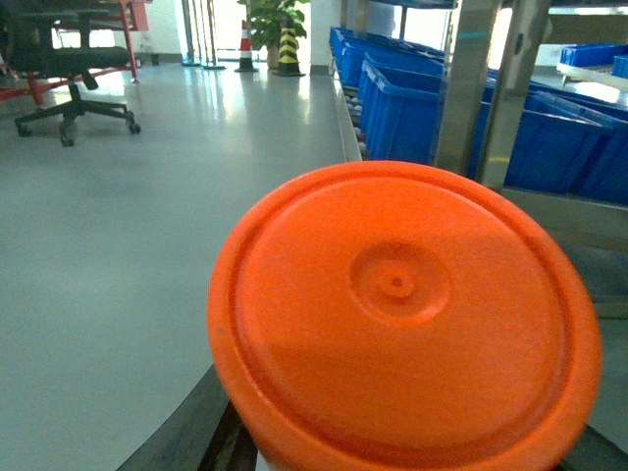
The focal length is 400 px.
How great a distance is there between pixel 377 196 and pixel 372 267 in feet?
0.039

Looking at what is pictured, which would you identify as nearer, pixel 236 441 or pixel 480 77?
pixel 236 441

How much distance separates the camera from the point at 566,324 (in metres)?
0.063

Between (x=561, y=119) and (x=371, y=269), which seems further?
(x=561, y=119)

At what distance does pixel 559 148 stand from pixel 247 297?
933 mm

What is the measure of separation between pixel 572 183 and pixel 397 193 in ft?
3.337

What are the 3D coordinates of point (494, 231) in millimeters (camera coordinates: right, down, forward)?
(29, -2, 66)

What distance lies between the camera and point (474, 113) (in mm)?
672

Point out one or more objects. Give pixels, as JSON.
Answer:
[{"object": "striped traffic cone", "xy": [288, 50]}]

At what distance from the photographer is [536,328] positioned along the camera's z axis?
63 millimetres

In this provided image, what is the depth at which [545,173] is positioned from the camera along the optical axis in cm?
84.5

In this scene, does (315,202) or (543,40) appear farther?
(543,40)

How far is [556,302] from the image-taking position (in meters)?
0.063

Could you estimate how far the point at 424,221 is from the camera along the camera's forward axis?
66 millimetres

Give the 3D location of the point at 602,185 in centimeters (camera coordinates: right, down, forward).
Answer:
(63.4, -12.8, 87.2)

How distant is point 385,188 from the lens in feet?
0.220

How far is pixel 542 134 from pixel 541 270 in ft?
2.868

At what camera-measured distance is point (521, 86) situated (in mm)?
603
